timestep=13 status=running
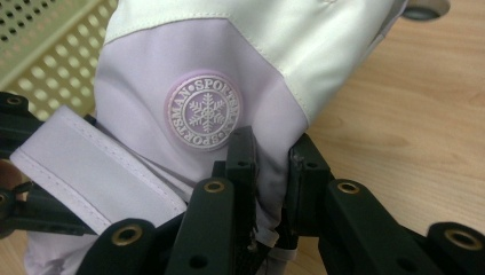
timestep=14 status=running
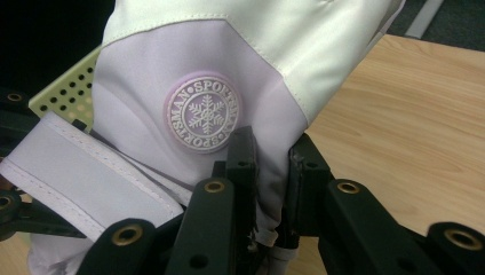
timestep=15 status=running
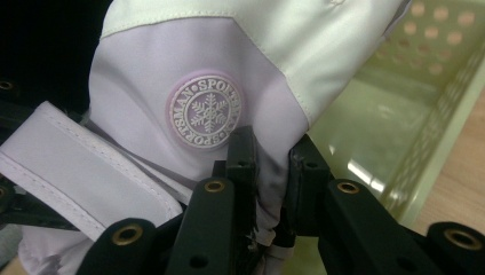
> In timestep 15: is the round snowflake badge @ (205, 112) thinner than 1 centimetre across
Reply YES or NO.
NO
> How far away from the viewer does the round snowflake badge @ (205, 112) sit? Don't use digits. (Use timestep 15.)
Eight centimetres
